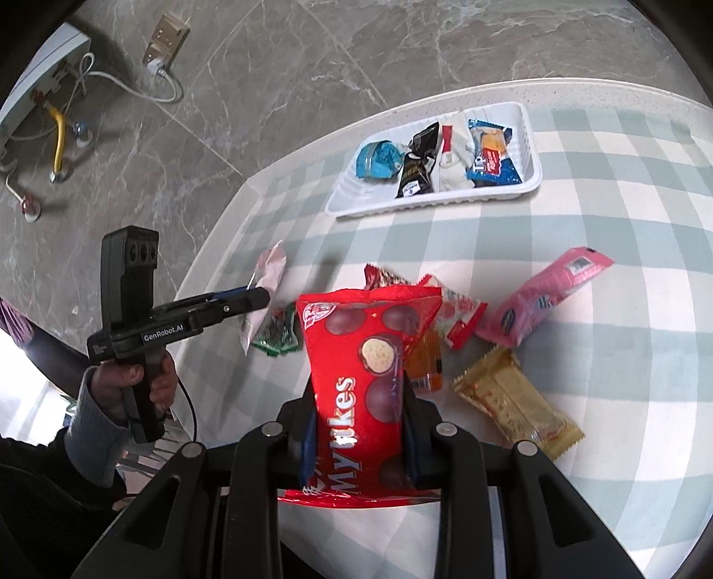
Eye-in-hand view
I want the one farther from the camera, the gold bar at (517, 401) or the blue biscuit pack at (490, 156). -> blue biscuit pack
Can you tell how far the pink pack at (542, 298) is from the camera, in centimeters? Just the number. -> 15.5
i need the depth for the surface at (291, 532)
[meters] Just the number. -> 0.188
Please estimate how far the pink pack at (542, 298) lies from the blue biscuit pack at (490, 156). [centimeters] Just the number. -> 16.1
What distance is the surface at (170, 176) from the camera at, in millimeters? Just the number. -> 485
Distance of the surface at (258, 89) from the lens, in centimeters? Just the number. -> 36.6
